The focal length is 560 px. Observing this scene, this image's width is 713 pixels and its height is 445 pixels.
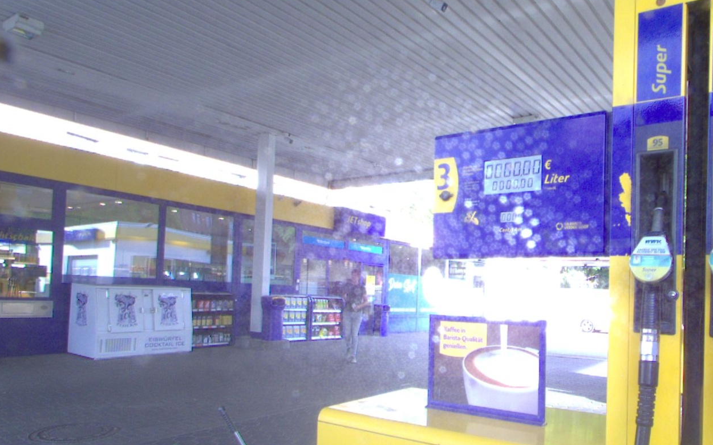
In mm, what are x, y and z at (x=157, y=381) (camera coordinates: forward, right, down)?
(8308, -2836, 2222)

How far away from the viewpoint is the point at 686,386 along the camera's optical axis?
6869 millimetres

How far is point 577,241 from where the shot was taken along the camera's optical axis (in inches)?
46.9

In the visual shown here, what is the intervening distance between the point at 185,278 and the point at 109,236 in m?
4.68

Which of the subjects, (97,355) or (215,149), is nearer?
(97,355)

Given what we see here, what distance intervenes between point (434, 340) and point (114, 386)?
10025mm

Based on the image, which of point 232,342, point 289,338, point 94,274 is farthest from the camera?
point 289,338

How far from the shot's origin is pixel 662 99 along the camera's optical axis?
111 centimetres

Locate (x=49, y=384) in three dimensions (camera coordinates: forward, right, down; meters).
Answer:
(7.63, -3.94, 2.05)

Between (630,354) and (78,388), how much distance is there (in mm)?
13736

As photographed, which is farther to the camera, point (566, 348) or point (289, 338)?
point (566, 348)

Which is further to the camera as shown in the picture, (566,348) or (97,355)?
(566,348)

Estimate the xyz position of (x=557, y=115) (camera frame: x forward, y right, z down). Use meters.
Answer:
(1.31, 0.48, -0.25)

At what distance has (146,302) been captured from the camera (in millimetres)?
10604

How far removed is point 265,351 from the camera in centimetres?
1171

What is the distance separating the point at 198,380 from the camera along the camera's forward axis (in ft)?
27.9

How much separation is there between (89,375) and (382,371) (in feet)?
15.4

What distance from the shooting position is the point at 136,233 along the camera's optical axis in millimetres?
16956

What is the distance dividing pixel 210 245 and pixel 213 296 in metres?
5.76

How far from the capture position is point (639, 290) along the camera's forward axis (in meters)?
1.21

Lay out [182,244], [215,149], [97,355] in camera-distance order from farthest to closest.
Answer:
[182,244] > [215,149] > [97,355]

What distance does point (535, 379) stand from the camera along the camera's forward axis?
9.47m

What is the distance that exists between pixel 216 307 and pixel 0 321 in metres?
3.70
